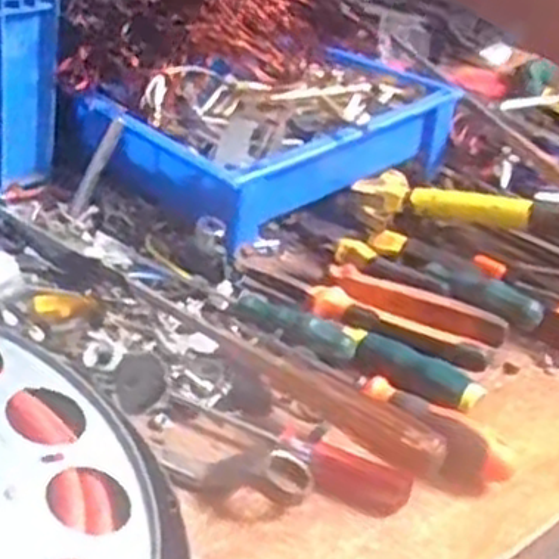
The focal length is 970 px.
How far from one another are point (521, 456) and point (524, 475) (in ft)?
0.057

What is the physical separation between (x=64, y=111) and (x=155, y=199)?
10.5cm

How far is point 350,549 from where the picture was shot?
1.785 ft

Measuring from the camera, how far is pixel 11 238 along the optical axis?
0.724 metres

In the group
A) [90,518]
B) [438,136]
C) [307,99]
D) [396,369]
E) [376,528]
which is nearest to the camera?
[90,518]

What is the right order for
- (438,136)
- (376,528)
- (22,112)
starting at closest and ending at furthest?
(376,528), (22,112), (438,136)

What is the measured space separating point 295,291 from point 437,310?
4.05 inches

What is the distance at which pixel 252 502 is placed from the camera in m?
0.552

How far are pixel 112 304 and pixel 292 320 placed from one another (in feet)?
0.418

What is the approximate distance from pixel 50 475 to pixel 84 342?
20.6 centimetres

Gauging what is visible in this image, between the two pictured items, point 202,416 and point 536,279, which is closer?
point 202,416

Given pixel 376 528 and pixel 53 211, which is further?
pixel 53 211

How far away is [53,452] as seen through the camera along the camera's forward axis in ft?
1.486

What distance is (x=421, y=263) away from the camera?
763 mm

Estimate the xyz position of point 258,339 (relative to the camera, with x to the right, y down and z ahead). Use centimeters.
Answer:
(-1.5, 4.2, 68.1)

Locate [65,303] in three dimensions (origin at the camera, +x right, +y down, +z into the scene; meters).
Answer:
(-0.146, 0.016, 0.655)

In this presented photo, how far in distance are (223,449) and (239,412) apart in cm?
3.5

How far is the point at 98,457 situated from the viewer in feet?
1.512

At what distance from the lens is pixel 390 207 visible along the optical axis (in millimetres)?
838

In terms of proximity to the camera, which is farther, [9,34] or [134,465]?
[9,34]

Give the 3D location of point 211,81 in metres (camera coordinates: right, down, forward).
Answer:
(-0.061, -0.177, 0.863)

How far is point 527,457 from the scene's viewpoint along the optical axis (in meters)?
0.628

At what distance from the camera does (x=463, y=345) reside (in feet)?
2.235
